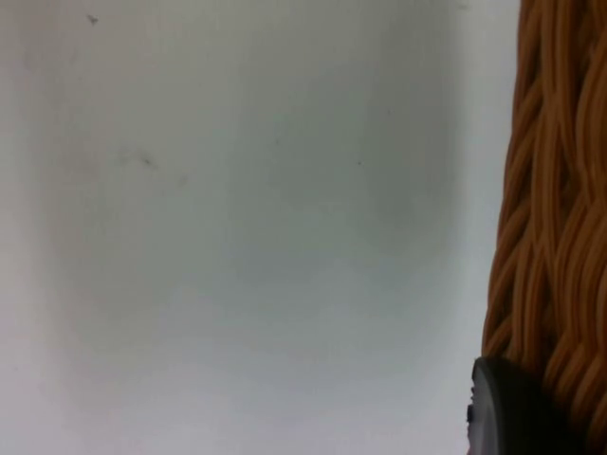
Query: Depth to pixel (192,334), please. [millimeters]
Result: Around 276 mm
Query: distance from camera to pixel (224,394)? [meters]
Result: Around 0.29 m
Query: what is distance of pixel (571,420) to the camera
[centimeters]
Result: Around 11 cm
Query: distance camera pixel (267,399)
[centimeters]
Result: Around 30 cm
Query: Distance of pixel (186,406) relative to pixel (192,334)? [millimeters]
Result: Around 35 mm
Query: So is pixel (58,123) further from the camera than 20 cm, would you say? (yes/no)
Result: Yes
